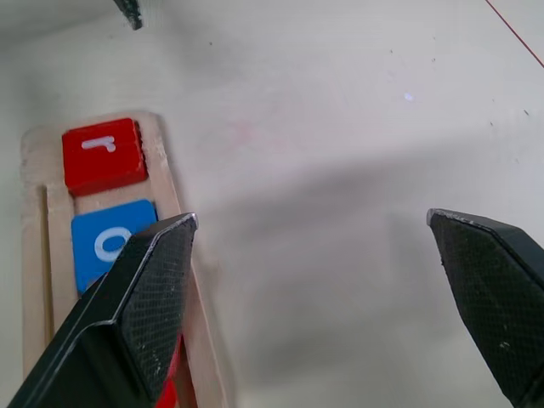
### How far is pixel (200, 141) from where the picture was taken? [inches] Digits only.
6.4

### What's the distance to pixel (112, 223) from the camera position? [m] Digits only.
0.129

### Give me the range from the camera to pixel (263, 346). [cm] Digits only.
12.3

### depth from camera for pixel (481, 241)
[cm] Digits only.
7.6

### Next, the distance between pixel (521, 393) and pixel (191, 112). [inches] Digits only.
6.3

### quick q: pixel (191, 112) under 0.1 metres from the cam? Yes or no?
no

